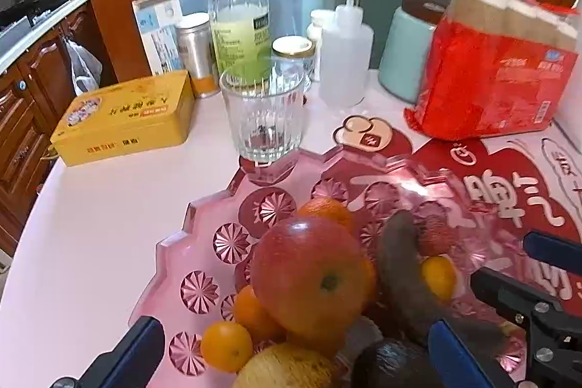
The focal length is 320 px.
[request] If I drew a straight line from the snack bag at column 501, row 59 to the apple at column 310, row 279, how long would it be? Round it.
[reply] 32cm
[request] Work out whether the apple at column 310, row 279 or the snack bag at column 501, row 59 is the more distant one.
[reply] It would be the snack bag.
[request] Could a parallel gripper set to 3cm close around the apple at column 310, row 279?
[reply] no
